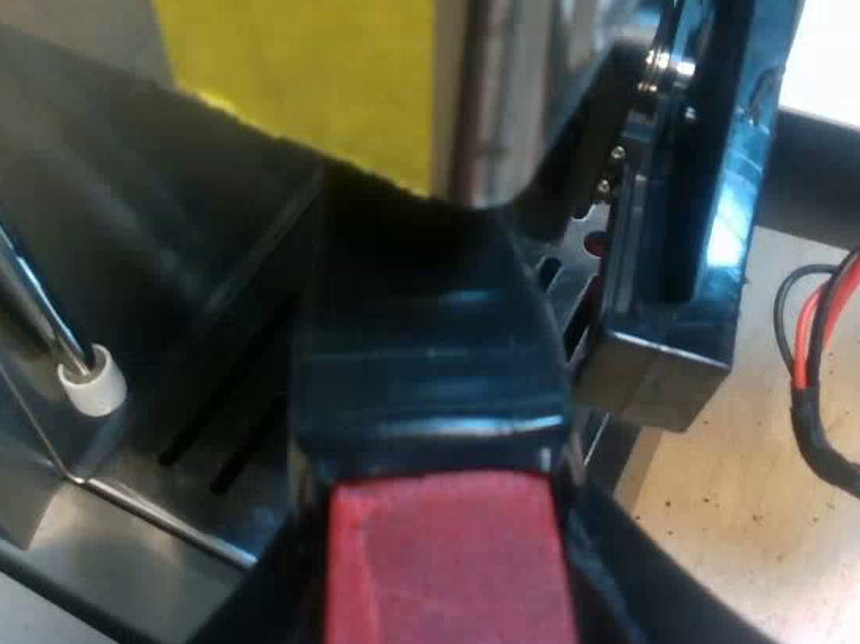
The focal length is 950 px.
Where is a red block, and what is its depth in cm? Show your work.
Position in the image: (448, 584)
Edges: (328, 574), (566, 574)
Span in pixels = 566 − 328 = 238 px
Real span ≈ 2.0 cm
Depth = focal length × real span ÷ span in pixels = 950 × 2.0 ÷ 238 = 8.0 cm
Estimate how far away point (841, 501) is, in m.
0.31
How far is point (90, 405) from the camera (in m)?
0.23
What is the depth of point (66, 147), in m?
0.19
